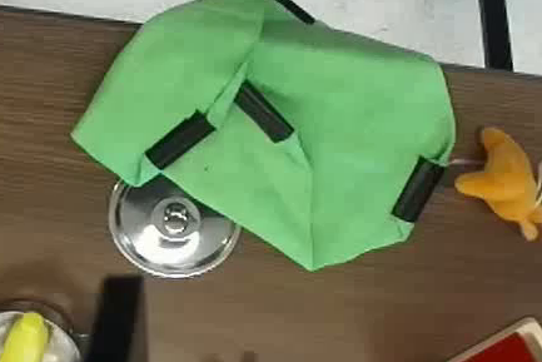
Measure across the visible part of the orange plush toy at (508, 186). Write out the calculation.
Real size: about 4.4 cm
Edge pixels: (491, 211), (529, 156)
Size in the image = sqrt((529 - 491)^2 + (211 - 156)^2) = 67 px
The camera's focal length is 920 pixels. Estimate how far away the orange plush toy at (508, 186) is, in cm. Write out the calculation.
Depth = focal length * real size / size in the image = 920 * 4.4 / 67 = 60.4 cm
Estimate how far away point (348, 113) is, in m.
0.599
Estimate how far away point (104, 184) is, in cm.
65.6
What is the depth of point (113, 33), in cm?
61.1
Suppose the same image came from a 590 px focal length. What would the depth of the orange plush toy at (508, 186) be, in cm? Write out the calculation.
Depth = focal length * real size / size in the image = 590 * 4.4 / 67 = 38.7 cm
